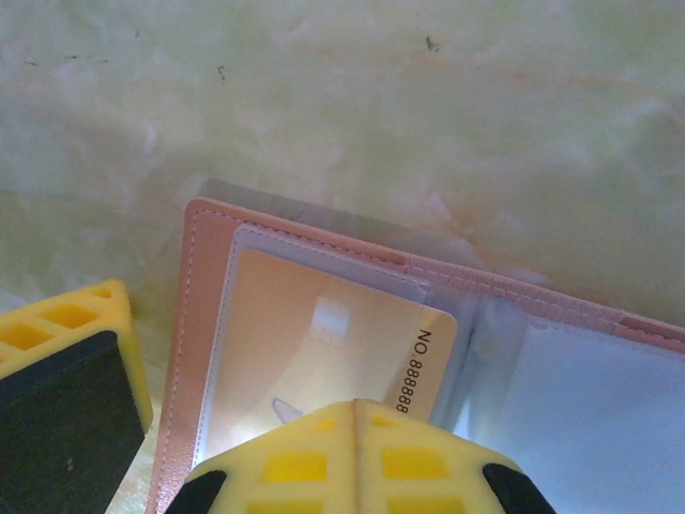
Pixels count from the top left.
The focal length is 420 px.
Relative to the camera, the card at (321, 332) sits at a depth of 10.3 centimetres.
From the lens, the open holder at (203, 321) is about 11.5 centimetres away.
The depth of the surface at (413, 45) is 9.2 centimetres.
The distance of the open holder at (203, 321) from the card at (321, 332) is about 3.5 centimetres.
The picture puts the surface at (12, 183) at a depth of 13.5 centimetres.
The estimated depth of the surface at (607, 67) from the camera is 8.2 centimetres.
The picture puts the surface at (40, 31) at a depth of 12.3 centimetres.
